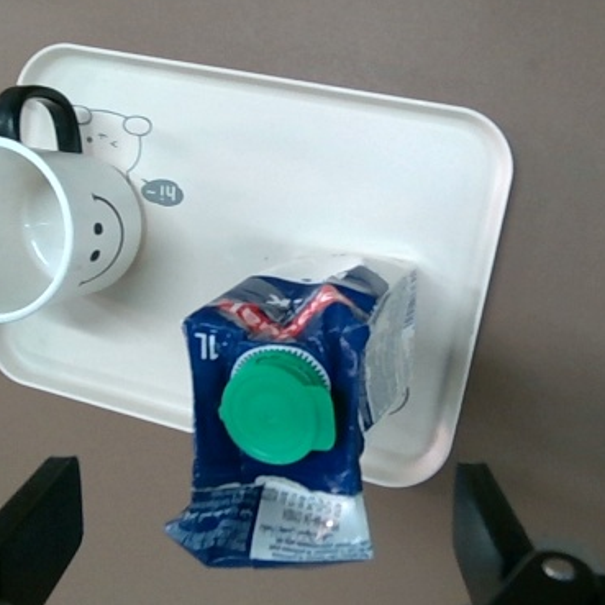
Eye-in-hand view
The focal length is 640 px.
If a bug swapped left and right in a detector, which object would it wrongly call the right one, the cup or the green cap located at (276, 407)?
The cup.
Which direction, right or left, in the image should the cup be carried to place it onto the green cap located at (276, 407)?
Right.
